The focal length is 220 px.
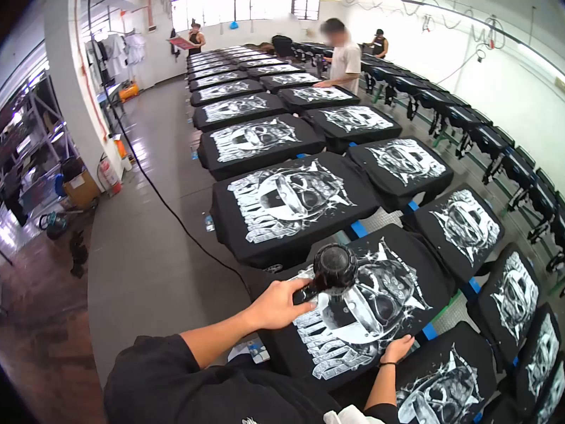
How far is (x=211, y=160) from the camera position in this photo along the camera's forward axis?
41.15 inches

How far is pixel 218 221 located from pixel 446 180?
1.313 metres

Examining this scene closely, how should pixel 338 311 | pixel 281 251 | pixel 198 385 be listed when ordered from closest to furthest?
pixel 198 385, pixel 338 311, pixel 281 251

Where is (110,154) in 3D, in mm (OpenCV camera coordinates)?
(-2063, -670, 1915)

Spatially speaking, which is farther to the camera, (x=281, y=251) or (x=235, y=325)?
(x=281, y=251)

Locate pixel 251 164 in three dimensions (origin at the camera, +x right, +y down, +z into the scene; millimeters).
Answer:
(-156, -237, 1077)

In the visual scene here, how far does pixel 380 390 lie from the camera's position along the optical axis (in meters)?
0.362

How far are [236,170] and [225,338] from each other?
2.840 feet

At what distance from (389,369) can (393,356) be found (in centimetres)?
4.1

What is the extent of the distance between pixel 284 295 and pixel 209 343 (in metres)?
0.155

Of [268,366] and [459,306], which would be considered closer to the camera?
[268,366]

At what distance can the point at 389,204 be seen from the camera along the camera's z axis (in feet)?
3.014

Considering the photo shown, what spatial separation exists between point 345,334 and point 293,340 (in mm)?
154

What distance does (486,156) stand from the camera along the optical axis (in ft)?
5.572

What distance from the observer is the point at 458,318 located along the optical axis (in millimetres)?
1188

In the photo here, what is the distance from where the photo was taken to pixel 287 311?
344 millimetres

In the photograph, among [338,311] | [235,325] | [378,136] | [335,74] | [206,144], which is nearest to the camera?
[235,325]

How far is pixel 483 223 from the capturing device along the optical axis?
78.2cm

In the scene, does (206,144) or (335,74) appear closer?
(206,144)

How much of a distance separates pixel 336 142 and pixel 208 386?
1.328m

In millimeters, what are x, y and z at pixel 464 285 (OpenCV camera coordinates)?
(762, 314, 637)

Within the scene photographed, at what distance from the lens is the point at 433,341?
20.49 inches

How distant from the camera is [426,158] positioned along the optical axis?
3.581 feet
